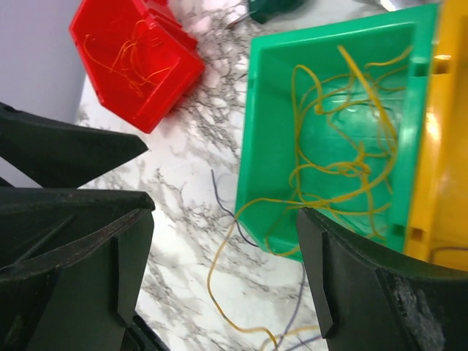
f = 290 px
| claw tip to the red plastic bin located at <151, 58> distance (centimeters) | 33.0 |
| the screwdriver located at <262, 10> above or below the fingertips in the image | above |
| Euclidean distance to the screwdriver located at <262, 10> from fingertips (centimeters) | 22.7 |
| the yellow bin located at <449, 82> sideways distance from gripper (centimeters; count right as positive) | 11.5 |
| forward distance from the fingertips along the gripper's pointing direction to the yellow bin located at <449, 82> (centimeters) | 4.8 |
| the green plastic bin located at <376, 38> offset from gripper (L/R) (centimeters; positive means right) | 9.2 |
